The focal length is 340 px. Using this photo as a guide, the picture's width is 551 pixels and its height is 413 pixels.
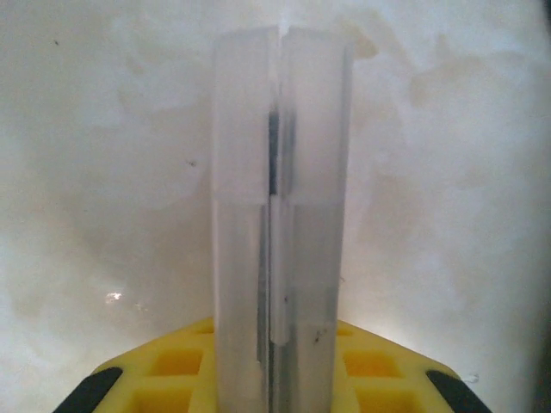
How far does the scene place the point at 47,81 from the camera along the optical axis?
0.086 meters

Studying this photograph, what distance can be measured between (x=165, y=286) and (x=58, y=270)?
1.20 inches

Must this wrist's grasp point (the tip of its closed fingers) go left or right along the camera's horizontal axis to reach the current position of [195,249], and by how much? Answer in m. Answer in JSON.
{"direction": "left", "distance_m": 0.022}

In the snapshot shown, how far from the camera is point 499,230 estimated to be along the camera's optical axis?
0.336ft

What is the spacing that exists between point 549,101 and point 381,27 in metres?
0.054

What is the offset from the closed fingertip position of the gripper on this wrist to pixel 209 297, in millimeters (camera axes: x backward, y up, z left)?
(-6, 8, 18)

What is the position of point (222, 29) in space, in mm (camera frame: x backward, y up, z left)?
(-87, 46, 12)

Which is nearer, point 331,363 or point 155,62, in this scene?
point 331,363

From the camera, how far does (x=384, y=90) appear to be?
0.093 metres

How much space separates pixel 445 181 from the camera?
0.098 meters

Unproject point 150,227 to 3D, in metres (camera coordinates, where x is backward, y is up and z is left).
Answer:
(-0.095, -0.005, 0.034)

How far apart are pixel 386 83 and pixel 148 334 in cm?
9.9

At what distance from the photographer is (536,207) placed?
0.335 feet

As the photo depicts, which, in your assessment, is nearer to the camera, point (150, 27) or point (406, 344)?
point (150, 27)

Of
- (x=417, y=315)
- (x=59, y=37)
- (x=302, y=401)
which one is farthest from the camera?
(x=417, y=315)

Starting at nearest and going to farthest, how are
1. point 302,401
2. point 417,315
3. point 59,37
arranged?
point 302,401
point 59,37
point 417,315

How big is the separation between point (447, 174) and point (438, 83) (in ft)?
0.084

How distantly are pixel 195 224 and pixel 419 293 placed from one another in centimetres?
7.1

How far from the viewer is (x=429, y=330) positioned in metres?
0.107

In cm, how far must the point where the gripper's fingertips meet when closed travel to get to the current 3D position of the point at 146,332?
3.8

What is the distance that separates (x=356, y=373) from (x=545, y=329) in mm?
81

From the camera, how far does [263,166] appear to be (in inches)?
2.27

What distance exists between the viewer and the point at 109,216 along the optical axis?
0.093 m

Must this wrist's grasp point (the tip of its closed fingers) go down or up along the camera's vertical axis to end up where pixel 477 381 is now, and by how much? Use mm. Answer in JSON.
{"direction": "down", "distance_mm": 23}

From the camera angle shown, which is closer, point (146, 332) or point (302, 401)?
point (302, 401)

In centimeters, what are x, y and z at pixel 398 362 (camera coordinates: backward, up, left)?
(-6.6, -3.0, -2.5)

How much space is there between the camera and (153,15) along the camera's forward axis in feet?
0.279
